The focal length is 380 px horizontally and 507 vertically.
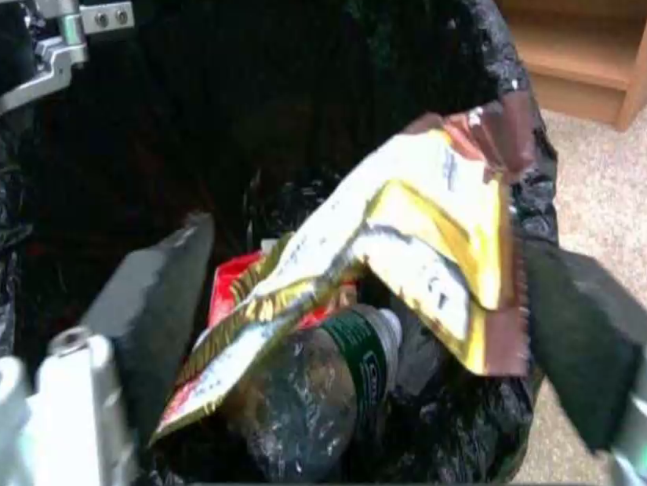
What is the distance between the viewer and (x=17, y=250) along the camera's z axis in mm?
181

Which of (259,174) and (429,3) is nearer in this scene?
(429,3)

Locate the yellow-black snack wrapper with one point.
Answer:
(425, 245)

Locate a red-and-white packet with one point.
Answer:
[224,300]

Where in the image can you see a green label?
(360, 352)

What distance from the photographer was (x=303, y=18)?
0.247m

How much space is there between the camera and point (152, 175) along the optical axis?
259mm

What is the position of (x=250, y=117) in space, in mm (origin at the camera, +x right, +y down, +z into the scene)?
(-55, -71, 285)

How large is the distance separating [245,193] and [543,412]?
319mm

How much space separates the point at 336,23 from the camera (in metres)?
0.243

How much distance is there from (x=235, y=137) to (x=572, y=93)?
71.5cm

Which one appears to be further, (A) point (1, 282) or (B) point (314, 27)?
(B) point (314, 27)

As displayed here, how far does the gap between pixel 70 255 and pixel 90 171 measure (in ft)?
0.129

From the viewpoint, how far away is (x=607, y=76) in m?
0.680

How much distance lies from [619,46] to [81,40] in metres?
0.934

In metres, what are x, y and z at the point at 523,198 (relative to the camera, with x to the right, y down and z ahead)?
(0.079, -0.013, 0.151)

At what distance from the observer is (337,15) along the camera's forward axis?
9.39 inches

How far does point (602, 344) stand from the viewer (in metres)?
0.083

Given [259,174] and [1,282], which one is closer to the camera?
[1,282]

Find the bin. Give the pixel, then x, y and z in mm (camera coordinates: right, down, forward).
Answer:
(290, 71), at (-24, -92, 269)

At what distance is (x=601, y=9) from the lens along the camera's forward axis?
2.870 feet
